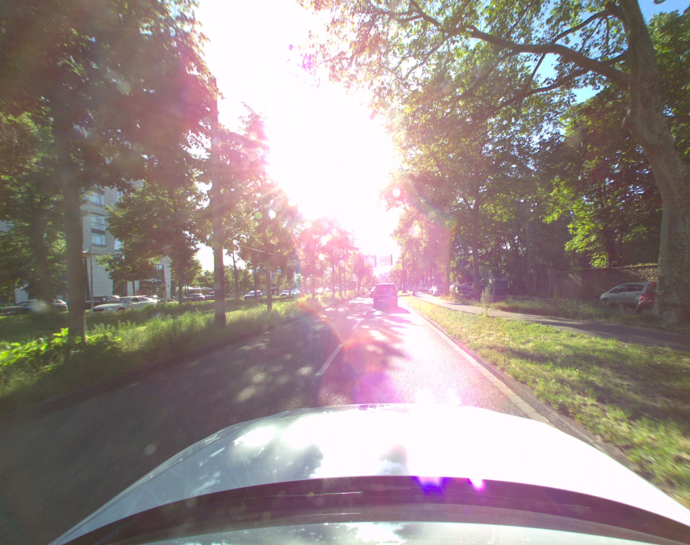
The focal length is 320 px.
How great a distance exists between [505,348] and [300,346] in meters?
5.11

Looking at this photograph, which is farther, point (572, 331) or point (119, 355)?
point (572, 331)

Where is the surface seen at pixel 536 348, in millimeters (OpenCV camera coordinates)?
(3957, 1536, 6068)

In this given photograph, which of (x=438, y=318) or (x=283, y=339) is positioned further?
(x=438, y=318)

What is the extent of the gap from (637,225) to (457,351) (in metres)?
16.2

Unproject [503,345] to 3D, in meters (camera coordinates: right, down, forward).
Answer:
(3.48, 1.58, 6.55)

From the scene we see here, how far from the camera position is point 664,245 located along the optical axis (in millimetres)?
7636

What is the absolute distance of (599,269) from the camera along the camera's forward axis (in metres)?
23.3

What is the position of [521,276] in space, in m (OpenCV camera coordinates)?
(23.94, 0.56, 40.51)

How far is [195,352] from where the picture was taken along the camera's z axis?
741 centimetres

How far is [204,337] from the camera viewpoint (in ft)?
27.9

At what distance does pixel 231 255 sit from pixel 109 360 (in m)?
32.2

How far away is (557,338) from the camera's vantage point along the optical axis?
686 centimetres

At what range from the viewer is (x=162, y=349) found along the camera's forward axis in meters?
7.13

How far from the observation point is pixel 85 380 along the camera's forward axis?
5173 millimetres

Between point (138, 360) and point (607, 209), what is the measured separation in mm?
25628

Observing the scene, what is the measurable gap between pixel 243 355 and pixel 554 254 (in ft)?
148

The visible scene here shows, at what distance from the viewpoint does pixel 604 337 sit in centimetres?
660

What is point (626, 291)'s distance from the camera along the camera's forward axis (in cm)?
1769

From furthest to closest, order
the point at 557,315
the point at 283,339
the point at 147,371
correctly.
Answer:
the point at 557,315
the point at 283,339
the point at 147,371

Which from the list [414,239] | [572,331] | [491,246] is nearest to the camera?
[572,331]

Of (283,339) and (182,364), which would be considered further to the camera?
(283,339)

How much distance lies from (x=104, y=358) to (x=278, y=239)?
19.4 metres
